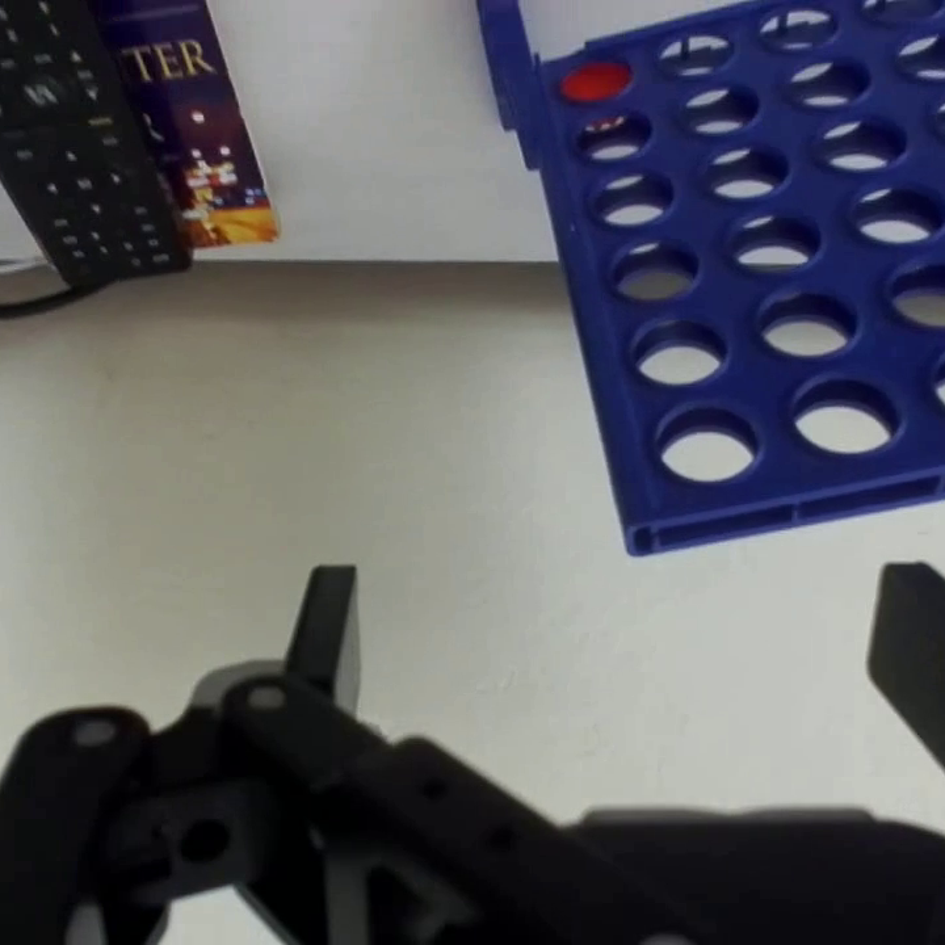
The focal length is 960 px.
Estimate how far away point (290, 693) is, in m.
0.115
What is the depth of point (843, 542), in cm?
45.9
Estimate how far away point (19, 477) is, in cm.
44.3
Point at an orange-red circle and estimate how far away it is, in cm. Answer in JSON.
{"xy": [596, 82], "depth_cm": 32.7}
